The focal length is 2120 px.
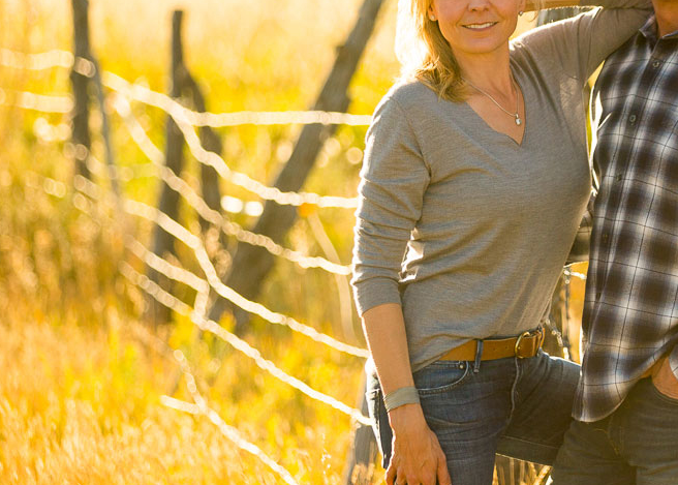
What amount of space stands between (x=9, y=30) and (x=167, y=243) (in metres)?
4.94

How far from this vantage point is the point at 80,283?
1076cm

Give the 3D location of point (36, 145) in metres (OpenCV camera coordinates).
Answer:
(-2.05, -0.66, 14.39)

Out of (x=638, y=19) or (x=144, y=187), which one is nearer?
(x=638, y=19)

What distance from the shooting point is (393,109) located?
4.49 metres

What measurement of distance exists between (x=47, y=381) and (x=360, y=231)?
3751 millimetres

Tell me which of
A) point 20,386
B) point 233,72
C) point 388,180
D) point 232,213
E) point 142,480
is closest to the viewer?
point 388,180

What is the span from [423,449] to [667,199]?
726mm

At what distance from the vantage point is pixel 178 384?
877 centimetres

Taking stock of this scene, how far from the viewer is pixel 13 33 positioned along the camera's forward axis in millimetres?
14468

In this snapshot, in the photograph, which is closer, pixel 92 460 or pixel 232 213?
pixel 92 460

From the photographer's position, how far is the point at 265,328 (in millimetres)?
10110

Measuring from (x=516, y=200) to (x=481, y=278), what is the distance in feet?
0.63

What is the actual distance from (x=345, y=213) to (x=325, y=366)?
13.4 ft

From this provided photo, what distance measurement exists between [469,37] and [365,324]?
66cm

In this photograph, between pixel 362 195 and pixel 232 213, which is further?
pixel 232 213

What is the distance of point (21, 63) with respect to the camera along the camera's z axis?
46.0ft

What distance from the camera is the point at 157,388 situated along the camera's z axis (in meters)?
8.38

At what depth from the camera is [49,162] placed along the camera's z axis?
13731 millimetres

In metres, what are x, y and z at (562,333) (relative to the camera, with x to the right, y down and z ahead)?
(0.65, 0.26, 6.10)

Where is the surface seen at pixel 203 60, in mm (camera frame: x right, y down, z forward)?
(-1310, -1754, 20419)

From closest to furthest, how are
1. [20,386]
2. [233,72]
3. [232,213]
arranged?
[20,386]
[232,213]
[233,72]

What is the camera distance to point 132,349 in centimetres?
895
